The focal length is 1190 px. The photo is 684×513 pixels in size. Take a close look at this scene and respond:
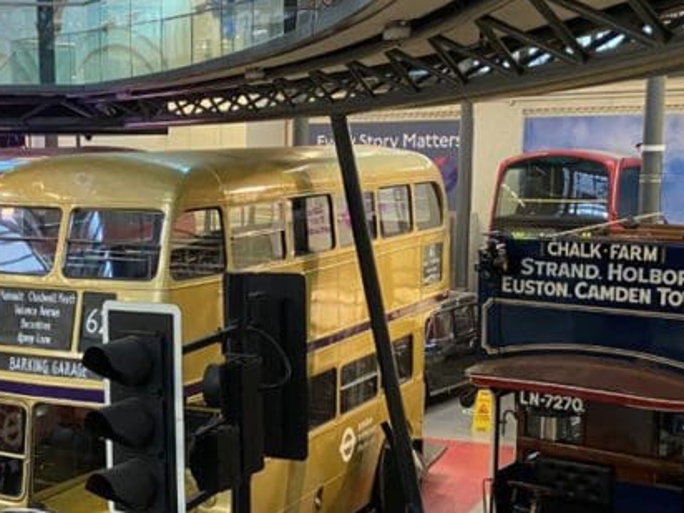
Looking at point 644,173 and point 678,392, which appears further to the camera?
point 644,173

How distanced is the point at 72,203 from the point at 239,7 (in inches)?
196

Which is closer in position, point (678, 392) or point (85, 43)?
point (678, 392)

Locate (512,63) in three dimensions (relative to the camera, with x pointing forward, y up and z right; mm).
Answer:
(8682, 1337, 1175)

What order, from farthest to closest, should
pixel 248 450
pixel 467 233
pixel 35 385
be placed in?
pixel 467 233 > pixel 35 385 > pixel 248 450

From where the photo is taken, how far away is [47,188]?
954cm

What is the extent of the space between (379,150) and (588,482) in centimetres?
570

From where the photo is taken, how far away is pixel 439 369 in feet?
58.9

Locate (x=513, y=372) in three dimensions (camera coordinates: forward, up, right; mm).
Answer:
(8254, -801, 1161)

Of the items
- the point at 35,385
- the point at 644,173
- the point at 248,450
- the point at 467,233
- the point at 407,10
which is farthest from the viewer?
the point at 467,233

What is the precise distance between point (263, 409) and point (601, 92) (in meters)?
16.3

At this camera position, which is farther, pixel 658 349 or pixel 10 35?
pixel 10 35

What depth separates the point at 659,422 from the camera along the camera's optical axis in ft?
27.6

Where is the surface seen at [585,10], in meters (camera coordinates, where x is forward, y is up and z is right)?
(6.34, 1.23, 1.22)

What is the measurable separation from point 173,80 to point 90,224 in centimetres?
498

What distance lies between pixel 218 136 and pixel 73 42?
1041 cm

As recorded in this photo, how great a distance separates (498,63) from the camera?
356 inches

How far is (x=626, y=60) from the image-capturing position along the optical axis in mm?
6905

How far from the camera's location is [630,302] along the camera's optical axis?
8.29 metres

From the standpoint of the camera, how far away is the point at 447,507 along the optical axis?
13.1m

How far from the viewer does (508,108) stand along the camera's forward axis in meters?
23.0

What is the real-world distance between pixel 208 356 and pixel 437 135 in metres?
15.9

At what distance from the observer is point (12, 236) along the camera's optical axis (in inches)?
372
